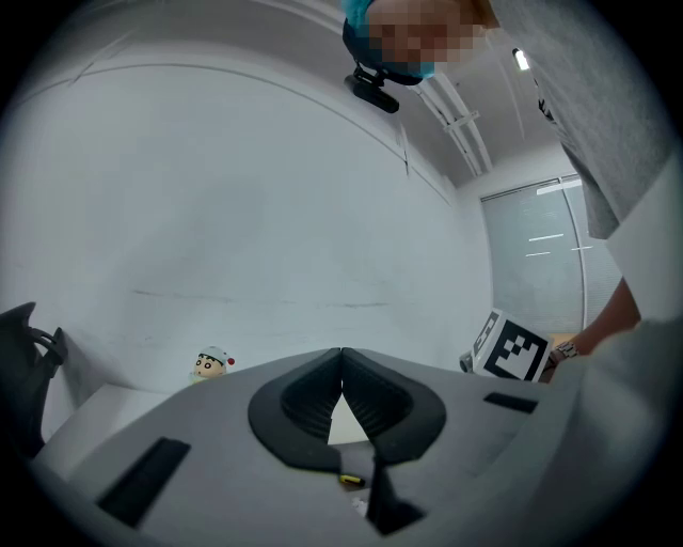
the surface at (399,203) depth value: 35.9 inches
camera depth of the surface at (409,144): 47.5 inches
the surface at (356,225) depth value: 27.7 inches
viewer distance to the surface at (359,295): 26.7 inches
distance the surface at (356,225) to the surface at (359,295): 12.2 inches
